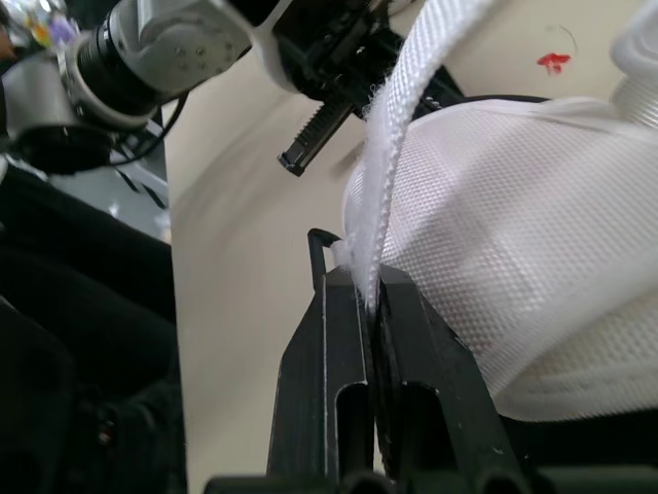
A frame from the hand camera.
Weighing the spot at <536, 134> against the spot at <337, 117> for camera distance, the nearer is the spot at <536, 134>.
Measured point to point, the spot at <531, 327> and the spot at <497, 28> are 19.7 centimetres apart.
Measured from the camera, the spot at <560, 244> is 8.5 centimetres away.
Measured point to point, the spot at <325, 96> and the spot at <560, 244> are 14.0 centimetres apart.
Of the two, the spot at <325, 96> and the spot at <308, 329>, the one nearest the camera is the spot at <308, 329>.
